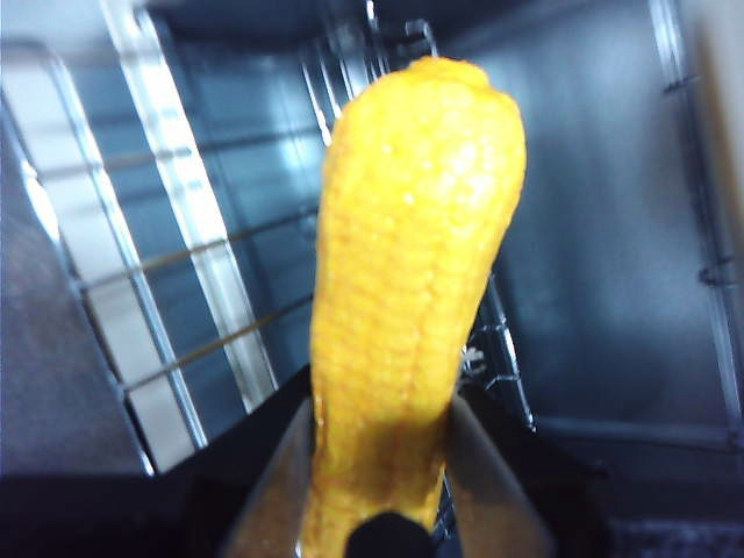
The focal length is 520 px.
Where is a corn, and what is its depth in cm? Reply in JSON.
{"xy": [424, 167], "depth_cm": 8.8}
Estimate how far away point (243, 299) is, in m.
0.215
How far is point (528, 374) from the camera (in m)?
0.307
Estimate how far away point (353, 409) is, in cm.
10.4
